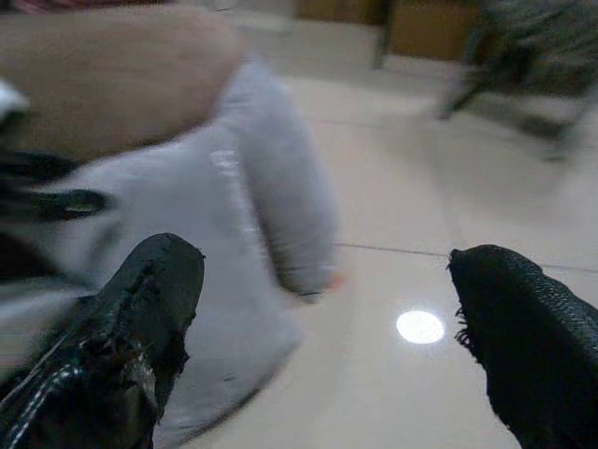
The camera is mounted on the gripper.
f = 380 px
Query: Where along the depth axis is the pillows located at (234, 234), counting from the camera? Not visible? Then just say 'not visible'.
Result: The distance from the camera to the pillows located at (234, 234) is 49.1 cm.
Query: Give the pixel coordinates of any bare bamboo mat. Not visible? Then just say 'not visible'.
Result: not visible
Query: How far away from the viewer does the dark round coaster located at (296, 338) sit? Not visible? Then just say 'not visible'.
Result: not visible
